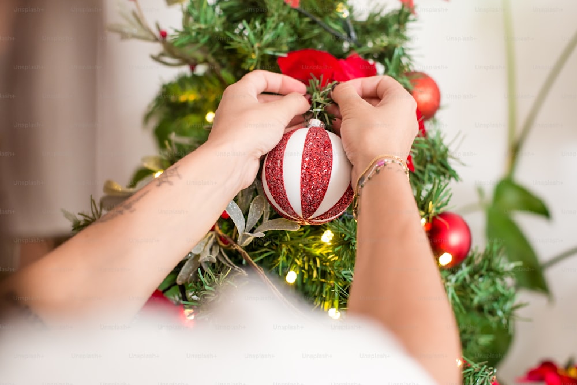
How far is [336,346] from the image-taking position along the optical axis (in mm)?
368

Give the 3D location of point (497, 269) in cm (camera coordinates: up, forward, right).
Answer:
(-15, 70, 41)

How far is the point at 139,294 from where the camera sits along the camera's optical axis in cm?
44

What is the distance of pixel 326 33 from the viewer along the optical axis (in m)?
0.67

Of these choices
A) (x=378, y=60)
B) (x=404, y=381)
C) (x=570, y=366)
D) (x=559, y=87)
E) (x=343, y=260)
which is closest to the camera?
(x=404, y=381)

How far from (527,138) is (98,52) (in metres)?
1.37

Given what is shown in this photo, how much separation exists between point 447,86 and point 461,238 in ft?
2.29

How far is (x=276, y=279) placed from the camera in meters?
0.58

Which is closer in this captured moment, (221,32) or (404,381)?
(404,381)

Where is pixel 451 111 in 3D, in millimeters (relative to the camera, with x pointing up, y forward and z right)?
(259, 1137, 523)

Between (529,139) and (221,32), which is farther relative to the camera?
(529,139)

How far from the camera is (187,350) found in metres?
0.39

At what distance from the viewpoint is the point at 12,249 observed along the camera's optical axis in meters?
0.61

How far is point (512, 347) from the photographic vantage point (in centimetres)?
110

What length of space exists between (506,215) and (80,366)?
1.16 meters

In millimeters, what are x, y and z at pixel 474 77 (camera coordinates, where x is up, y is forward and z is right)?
(366, 1131, 594)

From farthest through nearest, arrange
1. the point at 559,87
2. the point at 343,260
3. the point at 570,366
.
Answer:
the point at 559,87
the point at 570,366
the point at 343,260

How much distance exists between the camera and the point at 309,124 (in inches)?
20.9

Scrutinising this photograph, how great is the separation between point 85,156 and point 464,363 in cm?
114

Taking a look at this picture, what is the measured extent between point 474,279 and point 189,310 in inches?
21.6

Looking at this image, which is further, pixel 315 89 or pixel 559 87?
pixel 559 87

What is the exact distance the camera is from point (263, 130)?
20.4 inches

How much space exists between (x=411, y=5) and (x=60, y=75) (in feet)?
3.07
